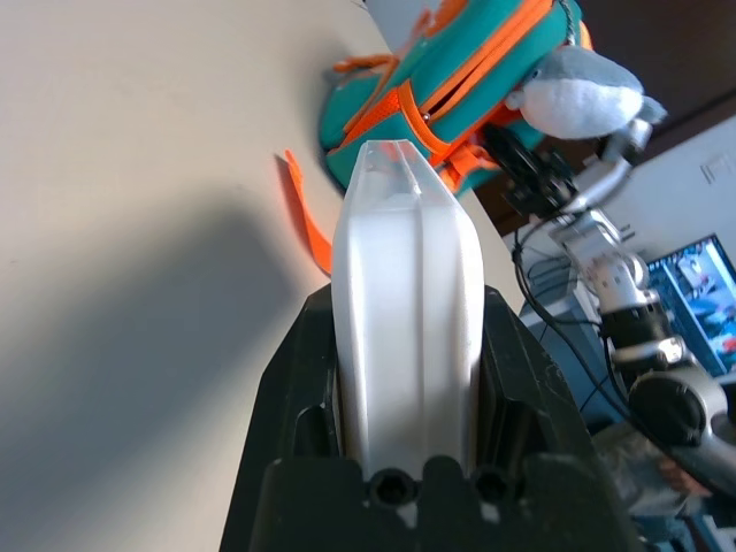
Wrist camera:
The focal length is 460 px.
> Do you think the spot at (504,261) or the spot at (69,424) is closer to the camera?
spot at (69,424)
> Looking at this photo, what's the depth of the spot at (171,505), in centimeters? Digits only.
19.3
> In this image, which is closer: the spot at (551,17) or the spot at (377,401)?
spot at (377,401)
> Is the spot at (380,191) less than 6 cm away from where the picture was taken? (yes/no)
No.
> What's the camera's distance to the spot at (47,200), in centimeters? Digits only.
20.5
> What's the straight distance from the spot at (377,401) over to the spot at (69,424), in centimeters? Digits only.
15.2
